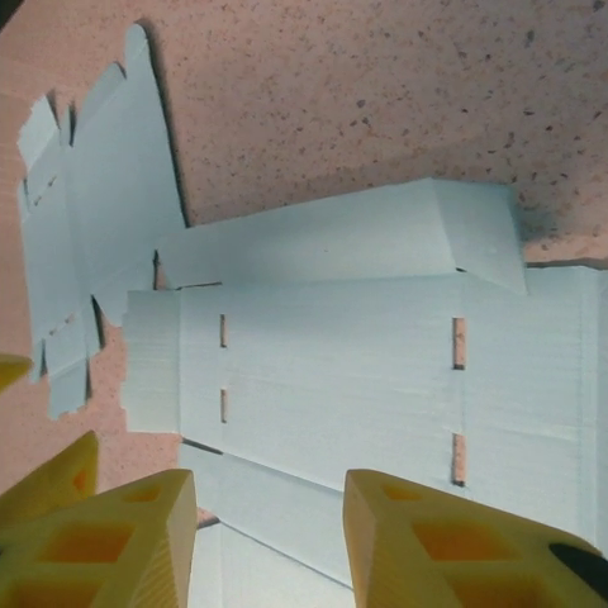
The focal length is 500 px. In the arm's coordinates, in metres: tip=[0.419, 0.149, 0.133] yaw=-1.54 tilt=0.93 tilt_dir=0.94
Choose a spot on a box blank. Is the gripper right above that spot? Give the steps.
Box blank: pixel (361, 342)
Where the gripper would land: (515, 416)
Error right in the picture ≈ -0.065 m
Error up in the picture ≈ 0.027 m
Picture right, in the arm's axes = (cos(yaw), sin(yaw)) = (cos(-1.54), sin(-1.54)) = (0.031, -1.000)
Picture up, in the arm's axes = (-sin(yaw), cos(yaw)) = (1.000, 0.031)
Move = error right · picture right + error up · picture up = -0.065 · (0.031, -1.000) + 0.027 · (1.000, 0.031) = (0.025, 0.066) m
Target = tip + move = (0.419, 0.149) + (0.025, 0.066) = (0.444, 0.215) m
Length of the move = √(0.025² + 0.066²) = 0.071 m
Lined up (within 0.02 m)? 0.071 ≥ 0.02, so no
